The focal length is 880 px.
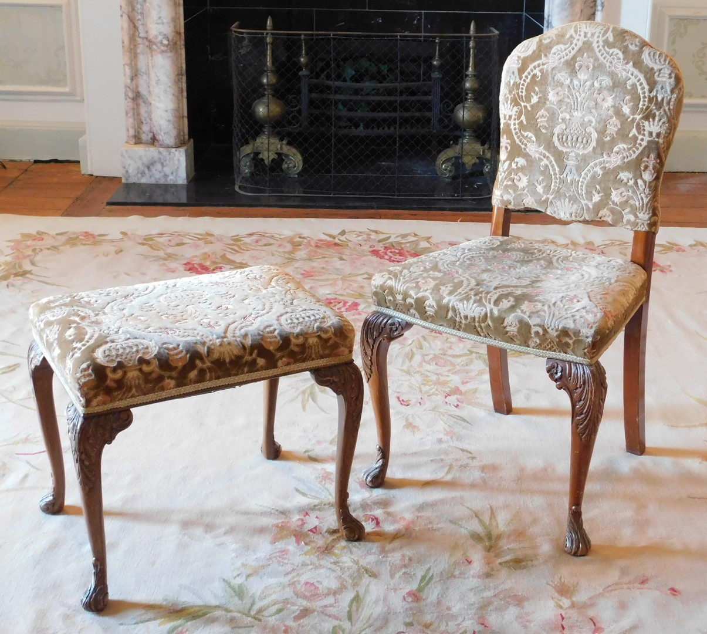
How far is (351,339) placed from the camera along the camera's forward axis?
142 centimetres

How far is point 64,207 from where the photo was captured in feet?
11.4

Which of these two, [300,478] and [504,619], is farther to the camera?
[300,478]

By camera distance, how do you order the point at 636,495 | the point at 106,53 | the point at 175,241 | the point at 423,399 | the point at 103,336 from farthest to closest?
the point at 106,53, the point at 175,241, the point at 423,399, the point at 636,495, the point at 103,336

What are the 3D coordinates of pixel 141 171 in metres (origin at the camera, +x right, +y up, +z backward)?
(-0.90, 0.62, -3.73)

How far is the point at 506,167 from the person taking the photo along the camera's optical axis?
1.78 meters

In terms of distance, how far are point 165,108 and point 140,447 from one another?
7.21ft

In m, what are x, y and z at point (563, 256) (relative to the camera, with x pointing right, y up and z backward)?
(0.40, 0.12, -1.69)

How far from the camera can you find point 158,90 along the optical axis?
11.9 feet

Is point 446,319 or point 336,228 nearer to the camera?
point 446,319

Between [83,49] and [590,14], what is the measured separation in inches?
82.1

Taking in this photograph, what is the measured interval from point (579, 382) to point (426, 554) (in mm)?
391

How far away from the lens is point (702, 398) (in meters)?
2.03

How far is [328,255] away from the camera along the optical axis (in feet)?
9.68

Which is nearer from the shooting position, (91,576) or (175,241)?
(91,576)

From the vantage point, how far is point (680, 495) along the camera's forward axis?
1.67 meters

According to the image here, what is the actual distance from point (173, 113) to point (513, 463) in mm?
2463

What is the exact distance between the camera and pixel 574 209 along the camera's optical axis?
5.60 feet

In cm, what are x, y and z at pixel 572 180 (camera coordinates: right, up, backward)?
(42, 26, -169)

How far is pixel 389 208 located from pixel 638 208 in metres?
1.95

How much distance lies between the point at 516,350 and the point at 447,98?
2.76 m

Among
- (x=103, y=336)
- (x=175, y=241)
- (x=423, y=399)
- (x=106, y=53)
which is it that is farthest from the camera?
(x=106, y=53)

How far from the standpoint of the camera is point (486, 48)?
3.87 meters
